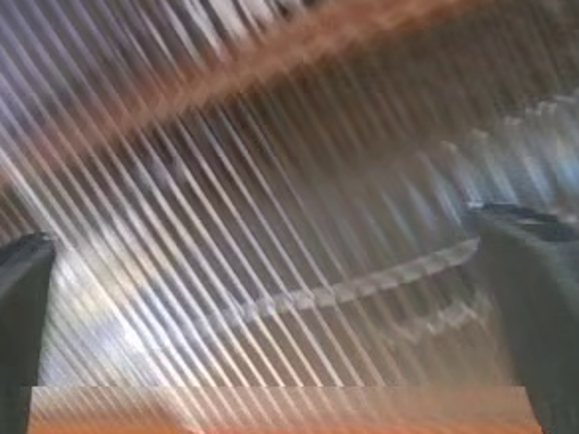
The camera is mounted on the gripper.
Question: What's the 3D distance pixel (558, 125) to pixel (169, 242)?
Answer: Approximately 12.9 centimetres

Question: What's the camera depth reading for pixel (536, 86)?
Answer: Approximately 20.0 centimetres

Question: Tell which is farther away: pixel (135, 207) or pixel (558, 125).
Answer: Pixel (135, 207)

Question: Give the depth of pixel (371, 238) relative to the camera.
Answer: Approximately 24.0 centimetres

Question: From the camera, how far is pixel (395, 207)?
Answer: Approximately 23.1 centimetres

